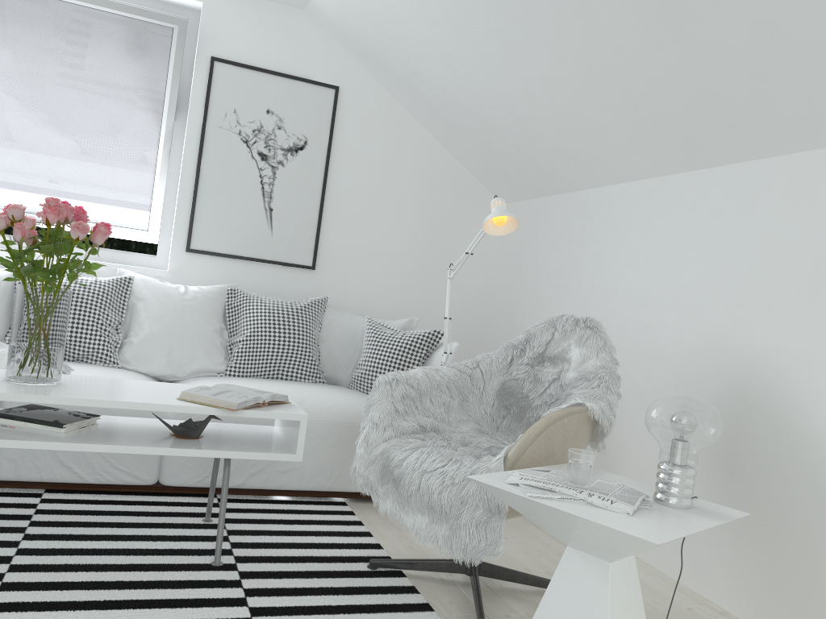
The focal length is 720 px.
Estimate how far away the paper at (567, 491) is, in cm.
178.8
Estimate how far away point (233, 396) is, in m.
2.437
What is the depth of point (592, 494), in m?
1.776
